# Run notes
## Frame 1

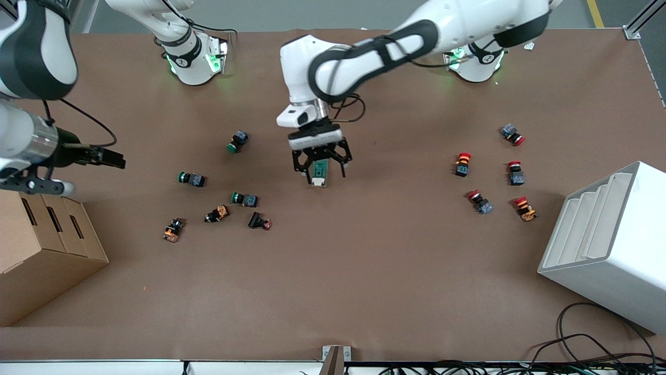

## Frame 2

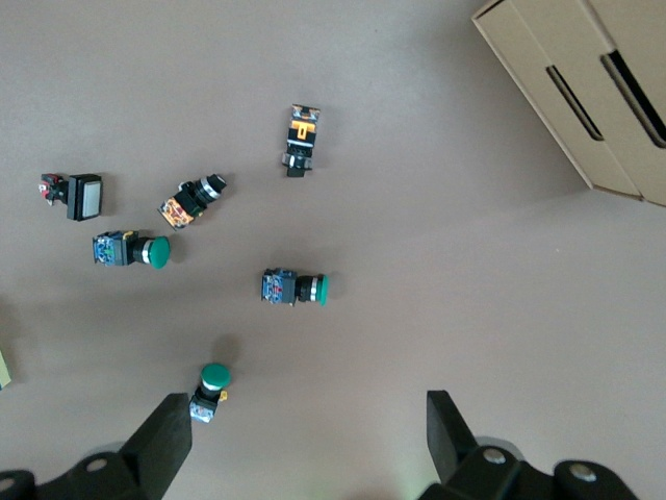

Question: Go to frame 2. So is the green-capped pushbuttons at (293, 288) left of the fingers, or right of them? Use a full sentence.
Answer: Aligning the TCP with the green-capped pushbuttons at (293, 288) requires a shift to the left.

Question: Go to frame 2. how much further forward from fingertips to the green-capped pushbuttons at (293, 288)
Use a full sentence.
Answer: Depth-wise, along the approach, the green-capped pushbuttons at (293, 288) lie in front of the fingers by 12.5 inches.

